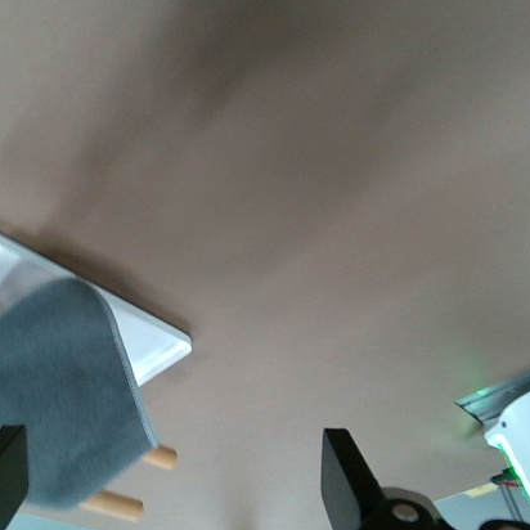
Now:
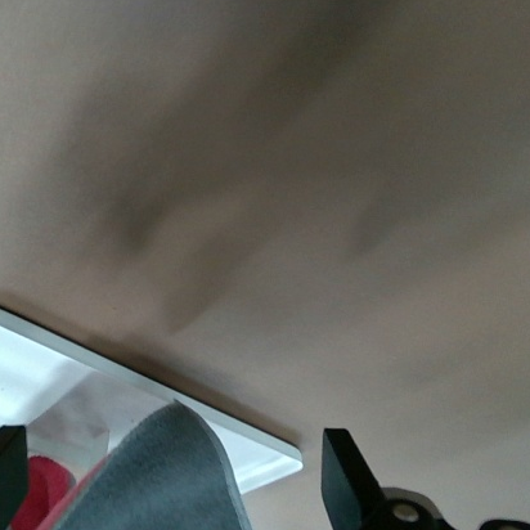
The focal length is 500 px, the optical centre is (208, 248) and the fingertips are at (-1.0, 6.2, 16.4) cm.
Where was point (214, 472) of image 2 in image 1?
[102, 324]
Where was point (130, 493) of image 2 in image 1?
[37, 328]
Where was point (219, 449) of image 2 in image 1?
[108, 310]
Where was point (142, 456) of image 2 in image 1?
[46, 304]
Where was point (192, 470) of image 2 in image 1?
[85, 320]
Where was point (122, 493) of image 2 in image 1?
[31, 327]
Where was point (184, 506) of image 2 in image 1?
[80, 344]
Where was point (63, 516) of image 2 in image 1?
out of view
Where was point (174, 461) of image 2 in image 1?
[71, 312]
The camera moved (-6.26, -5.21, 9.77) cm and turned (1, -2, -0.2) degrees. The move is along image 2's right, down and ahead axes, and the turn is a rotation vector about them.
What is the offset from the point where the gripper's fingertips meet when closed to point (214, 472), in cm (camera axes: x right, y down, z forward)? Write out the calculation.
Same point in image 1: (102, 324)
Lens distortion: small
Corrected for the turn = (102, 324) rotated by (-1, 2, 0.2) degrees = (120, 332)
Parallax in y = 332 − 472 = -140 px
Pixels from centre = 332 − 248 = 84 px
Depth = (focal length × move down − pixels from centre × move ahead) ÷ parallax = (500 × (-5.21) − 84 × 9.77) ÷ (-140) = (-2605 − 820.68) ÷ (-140) = -3425.68 ÷ (-140) = 24.5 cm
Right of the camera = (x − centre x) × depth ÷ focal length = (214 − 208) × 24.5 ÷ 500 = 0.3 cm
Down from the camera = (y − centre y) × depth ÷ focal length = (472 − 248) × 24.5 ÷ 500 = 11.0 cm
Offset = (right, down, depth) − fingertips = (0.3, 11.0, 24.5) − (-1.0, 6.2, 16.4) = (1.3, 4.8, 8.1) cm
Between the fingers? no
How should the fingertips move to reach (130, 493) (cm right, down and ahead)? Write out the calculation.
Same point in image 1: (37, 328)
Lens distortion: small
Corrected for the turn = (37, 328) rotated by (-1, 2, 0.2) degrees = (56, 335)
Parallax in y = 335 − 493 = -158 px
Pixels from centre = 335 − 248 = 87 px
Depth = (focal length × move down − pixels from centre × move ahead) ÷ parallax = (500 × (-5.21) − 87 × 9.77) ÷ (-158) = (-2605 − 849.99) ÷ (-158) = -3454.99 ÷ (-158) = 21.9 cm
Right of the camera = (x − centre x) × depth ÷ focal length = (130 − 208) × 21.9 ÷ 500 = -3.4 cm
Down from the camera = (y − centre y) × depth ÷ focal length = (493 − 248) × 21.9 ÷ 500 = 10.7 cm
Offset = (right, down, depth) − fingertips = (-3.4, 10.7, 21.9) − (-1.0, 6.2, 16.4) = (-2.4, 4.5, 5.5) cm
Between the fingers? no
